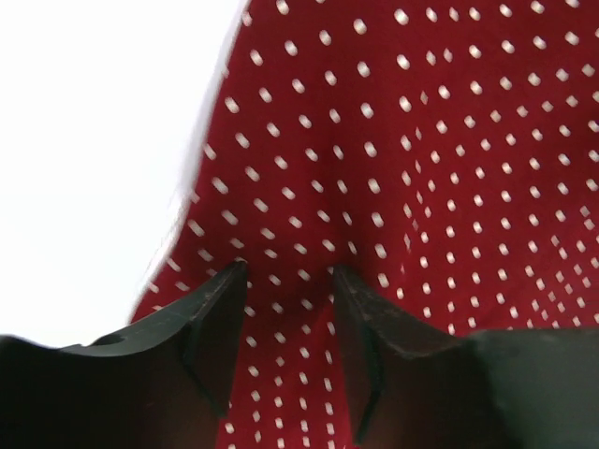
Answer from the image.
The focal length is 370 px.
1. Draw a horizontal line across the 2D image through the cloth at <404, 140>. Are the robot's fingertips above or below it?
below
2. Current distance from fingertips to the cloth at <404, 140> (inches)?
approx. 2.6 inches
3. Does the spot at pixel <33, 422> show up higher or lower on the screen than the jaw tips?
lower
